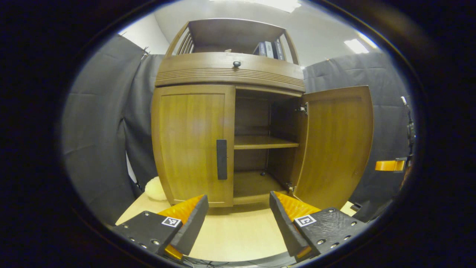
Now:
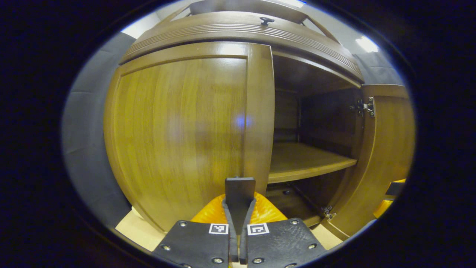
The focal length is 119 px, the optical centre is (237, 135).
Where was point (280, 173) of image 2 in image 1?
[243, 145]
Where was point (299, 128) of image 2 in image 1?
[270, 126]
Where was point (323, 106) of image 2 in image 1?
[283, 110]
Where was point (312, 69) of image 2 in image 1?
[266, 92]
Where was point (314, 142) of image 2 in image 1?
[278, 134]
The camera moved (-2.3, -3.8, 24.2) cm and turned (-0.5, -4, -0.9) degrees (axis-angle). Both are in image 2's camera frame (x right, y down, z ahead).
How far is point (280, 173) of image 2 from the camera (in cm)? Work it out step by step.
In image 1: (243, 145)
Lens distortion: too large to triangulate
Depth ≈ 18.9 cm
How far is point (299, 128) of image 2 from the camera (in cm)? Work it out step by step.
In image 1: (270, 126)
Lens distortion: too large to triangulate
Depth ≈ 52.4 cm
